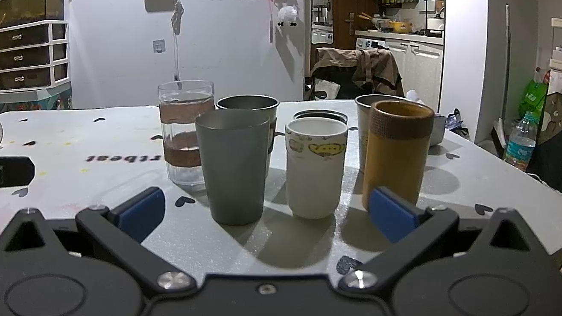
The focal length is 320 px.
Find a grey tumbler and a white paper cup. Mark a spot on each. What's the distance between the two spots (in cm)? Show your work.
Grey tumbler: at (231, 137), depth ≈ 29.5 cm
White paper cup: at (316, 141), depth ≈ 29.7 cm
Offset in the image plane ≈ 8.0 cm
Depth offset = 29.7 - 29.5 = 0.2 cm
Distance = √(offset in the image plane² + depth offset²) = √(8.0² + 0.2²) = 8.0 cm
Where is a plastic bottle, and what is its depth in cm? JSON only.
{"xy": [522, 138], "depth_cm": 125.5}
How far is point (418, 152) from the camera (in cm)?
30.2
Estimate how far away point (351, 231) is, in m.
0.308
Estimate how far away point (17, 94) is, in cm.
101.0
